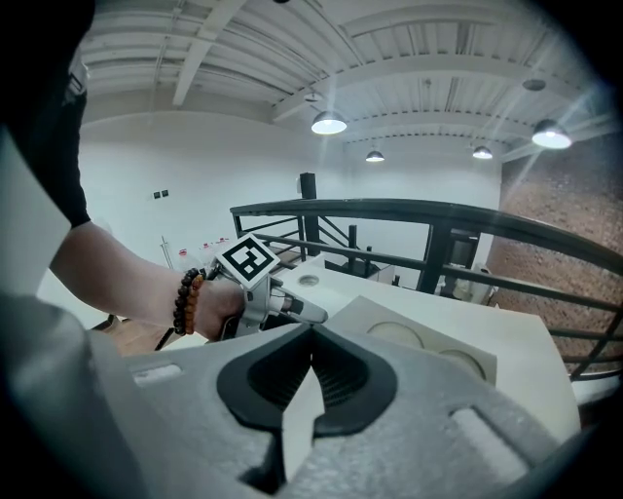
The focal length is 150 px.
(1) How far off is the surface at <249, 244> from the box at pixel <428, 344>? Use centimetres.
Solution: Around 30cm.
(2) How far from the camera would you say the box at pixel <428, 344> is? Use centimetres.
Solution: The camera is 15cm from the box at pixel <428, 344>.
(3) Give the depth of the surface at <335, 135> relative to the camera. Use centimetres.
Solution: The depth is 406cm.
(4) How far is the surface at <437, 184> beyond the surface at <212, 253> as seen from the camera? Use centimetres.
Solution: It's 171cm deeper.
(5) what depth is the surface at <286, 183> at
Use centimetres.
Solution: Depth: 318cm.
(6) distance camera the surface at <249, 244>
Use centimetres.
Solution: 21cm or so.
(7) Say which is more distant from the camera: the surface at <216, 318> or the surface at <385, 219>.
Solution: Looks like the surface at <385, 219>.
